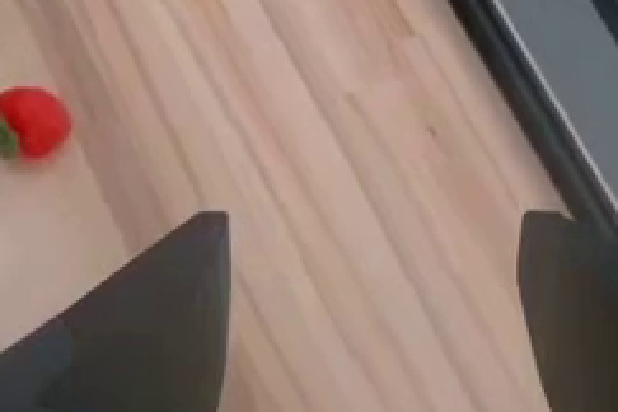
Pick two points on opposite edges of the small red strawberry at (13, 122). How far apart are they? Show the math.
Actual size ≈ 3.6 cm
Endpoints: (6, 89), (21, 156)
Size in the image = √((21 − 6)² + (156 − 89)²) = 69 px
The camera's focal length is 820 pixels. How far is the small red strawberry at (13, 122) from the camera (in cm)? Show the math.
Distance = focal length × actual size / size in the image = 820 × 3.6 / 69 = 42.8 cm
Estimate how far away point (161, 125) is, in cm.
48.4
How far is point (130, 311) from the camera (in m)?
0.074
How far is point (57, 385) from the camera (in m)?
0.061
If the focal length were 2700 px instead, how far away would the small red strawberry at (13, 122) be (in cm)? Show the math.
Distance = focal length × actual size / size in the image = 2700 × 3.6 / 69 = 140.9 cm
